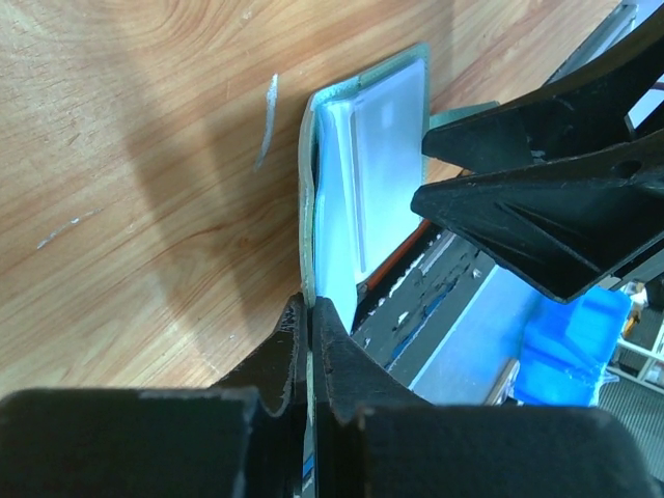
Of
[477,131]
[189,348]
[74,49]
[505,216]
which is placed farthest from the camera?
[477,131]

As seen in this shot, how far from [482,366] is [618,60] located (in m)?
0.442

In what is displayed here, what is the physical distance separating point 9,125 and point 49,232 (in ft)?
0.093

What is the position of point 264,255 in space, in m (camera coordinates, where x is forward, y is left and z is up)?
(0.182, 0.028, -0.003)

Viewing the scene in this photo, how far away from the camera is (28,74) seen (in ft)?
0.325

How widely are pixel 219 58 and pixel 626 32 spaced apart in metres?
0.622

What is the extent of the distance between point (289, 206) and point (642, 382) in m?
4.742

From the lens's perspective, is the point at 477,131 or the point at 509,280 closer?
the point at 477,131

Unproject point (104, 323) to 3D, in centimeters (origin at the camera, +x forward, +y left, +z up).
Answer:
(13.5, 7.0, -2.3)

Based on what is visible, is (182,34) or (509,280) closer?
(182,34)

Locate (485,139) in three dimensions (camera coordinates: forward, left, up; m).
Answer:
(0.225, -0.076, 0.054)

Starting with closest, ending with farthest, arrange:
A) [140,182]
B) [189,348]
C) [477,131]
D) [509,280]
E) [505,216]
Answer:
[140,182]
[189,348]
[505,216]
[477,131]
[509,280]

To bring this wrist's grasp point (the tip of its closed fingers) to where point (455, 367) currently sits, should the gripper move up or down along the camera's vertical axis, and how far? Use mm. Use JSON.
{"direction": "down", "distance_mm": 104}

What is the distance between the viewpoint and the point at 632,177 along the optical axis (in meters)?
0.152

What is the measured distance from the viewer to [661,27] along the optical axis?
0.185 metres

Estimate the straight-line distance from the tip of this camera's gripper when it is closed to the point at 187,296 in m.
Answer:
0.045

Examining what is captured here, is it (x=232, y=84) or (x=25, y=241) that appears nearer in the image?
(x=25, y=241)

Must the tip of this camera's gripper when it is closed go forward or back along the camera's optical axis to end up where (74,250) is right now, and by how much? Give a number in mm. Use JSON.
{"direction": "back", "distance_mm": 28}

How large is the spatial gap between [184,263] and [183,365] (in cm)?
4.3

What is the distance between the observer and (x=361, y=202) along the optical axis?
7.98 inches

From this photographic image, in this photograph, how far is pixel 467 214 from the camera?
19.5cm

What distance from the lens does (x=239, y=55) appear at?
0.465 ft

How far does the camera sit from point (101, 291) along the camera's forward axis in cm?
13.0

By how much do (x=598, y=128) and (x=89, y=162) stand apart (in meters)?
0.212

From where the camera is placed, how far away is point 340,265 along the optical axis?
20.0cm

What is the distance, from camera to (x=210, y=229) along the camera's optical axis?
156 mm

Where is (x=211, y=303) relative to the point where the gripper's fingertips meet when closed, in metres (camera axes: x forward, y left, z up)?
(0.018, 0.039, -0.002)
